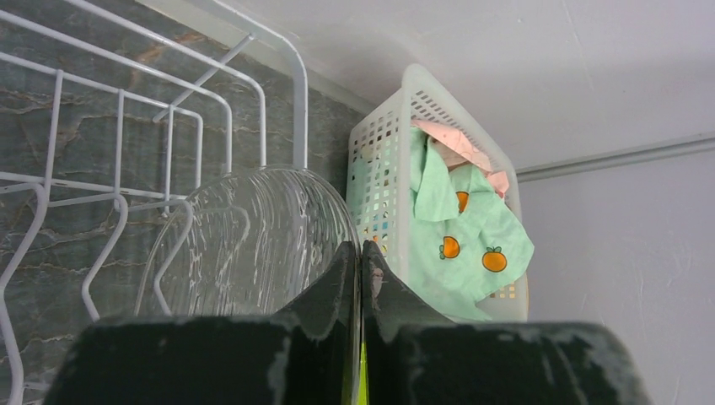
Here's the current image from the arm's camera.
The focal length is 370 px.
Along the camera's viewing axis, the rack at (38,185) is 20.2cm out.
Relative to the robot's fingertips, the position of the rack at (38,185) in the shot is higher.
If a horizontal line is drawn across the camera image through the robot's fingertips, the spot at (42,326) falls below it.
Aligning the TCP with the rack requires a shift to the left.
